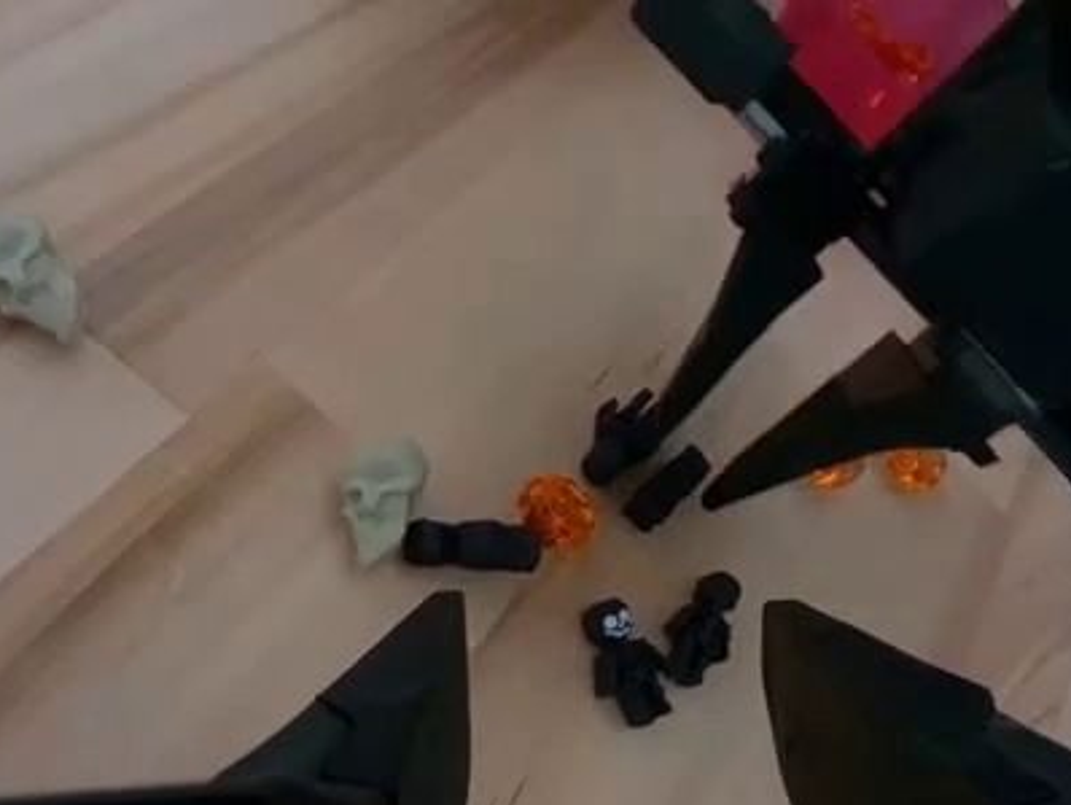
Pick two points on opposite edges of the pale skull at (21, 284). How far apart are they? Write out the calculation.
Actual span ≈ 2.1 cm
Edges: (7, 316), (44, 233)
Span in pixels = sqrt((44 - 7)^2 + (316 - 233)^2) = 91 px
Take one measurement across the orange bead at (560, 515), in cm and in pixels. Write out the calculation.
Actual span ≈ 2.3 cm
Edges: (528, 483), (587, 542)
Span in pixels = sqrt((587 - 528)^2 + (542 - 483)^2) = 83 px
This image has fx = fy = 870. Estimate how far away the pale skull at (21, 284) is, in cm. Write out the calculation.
Distance = focal length * actual span / span in pixels = 870 * 2.1 / 91 = 20.1 cm
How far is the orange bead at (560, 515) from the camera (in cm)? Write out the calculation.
Distance = focal length * actual span / span in pixels = 870 * 2.3 / 83 = 24.1 cm
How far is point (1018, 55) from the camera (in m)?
0.181
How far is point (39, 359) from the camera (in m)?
0.208
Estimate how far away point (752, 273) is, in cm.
21.5
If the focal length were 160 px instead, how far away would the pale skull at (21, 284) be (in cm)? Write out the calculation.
Distance = focal length * actual span / span in pixels = 160 * 2.1 / 91 = 3.7 cm
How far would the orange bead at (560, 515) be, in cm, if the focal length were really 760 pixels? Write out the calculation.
Distance = focal length * actual span / span in pixels = 760 * 2.3 / 83 = 21.1 cm
